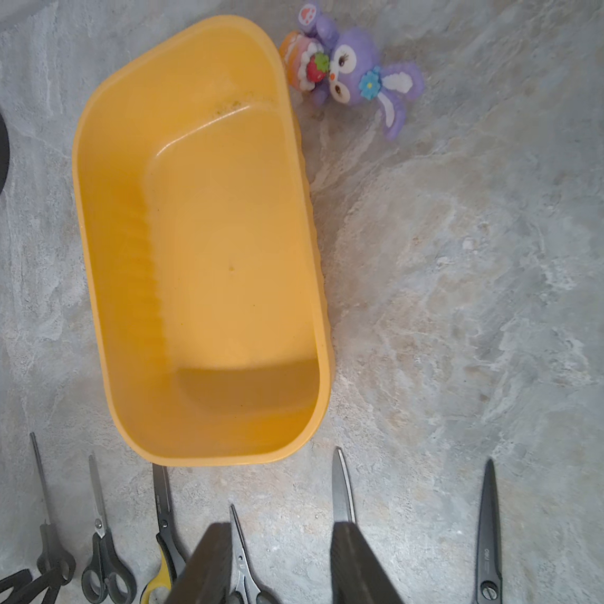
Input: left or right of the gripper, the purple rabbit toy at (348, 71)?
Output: right
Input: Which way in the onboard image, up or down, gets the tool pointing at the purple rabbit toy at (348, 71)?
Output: up
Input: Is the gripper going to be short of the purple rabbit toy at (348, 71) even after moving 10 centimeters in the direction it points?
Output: yep
